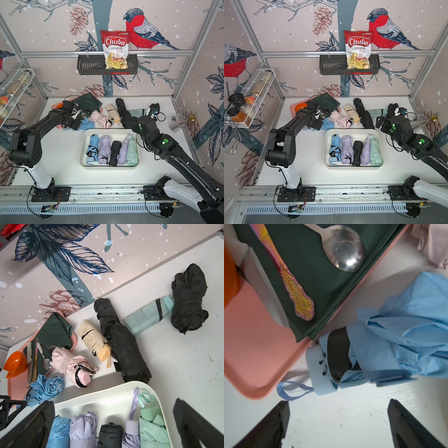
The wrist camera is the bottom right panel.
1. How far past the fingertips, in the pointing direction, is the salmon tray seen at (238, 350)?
3.7 in.
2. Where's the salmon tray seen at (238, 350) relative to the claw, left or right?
Left.
